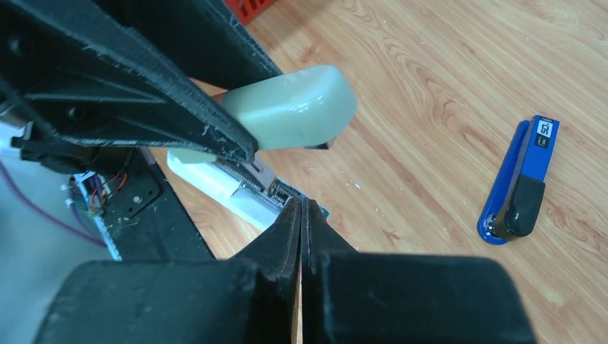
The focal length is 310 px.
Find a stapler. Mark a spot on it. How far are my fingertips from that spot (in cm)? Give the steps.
Where the fingertips would meet: pixel (288, 207), depth ≈ 14.9 cm
Stapler: pixel (512, 208), depth ≈ 30.2 cm
Ahead = object depth - fingertip depth = 30.2 - 14.9 = 15.3 cm
Right of the fingertips ≈ 21.5 cm
Down from the fingertips ≈ 1.9 cm
Total distance = √(ahead² + right² + down²) = √(15.3² + 21.5² + 1.9²) = 26.5 cm
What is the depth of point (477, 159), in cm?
37.5
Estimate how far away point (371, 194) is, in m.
0.40
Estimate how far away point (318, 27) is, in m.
0.46
